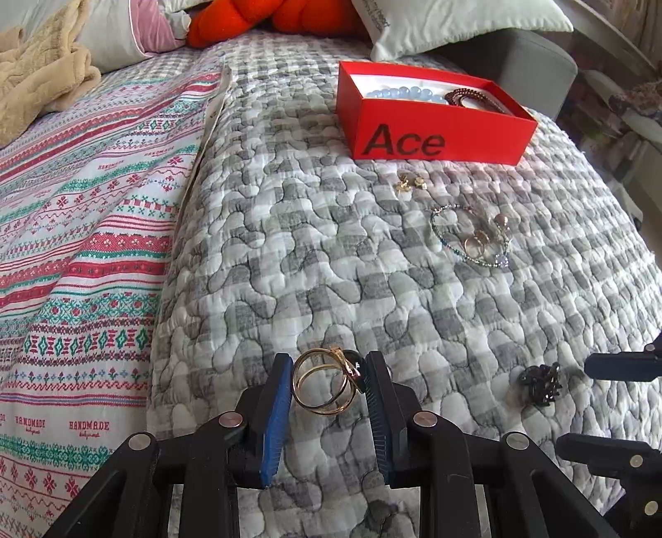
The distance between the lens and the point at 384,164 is 23.7 centimeters.
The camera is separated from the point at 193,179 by 27.2 centimeters.
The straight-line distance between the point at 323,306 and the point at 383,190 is 10.8 centimeters.
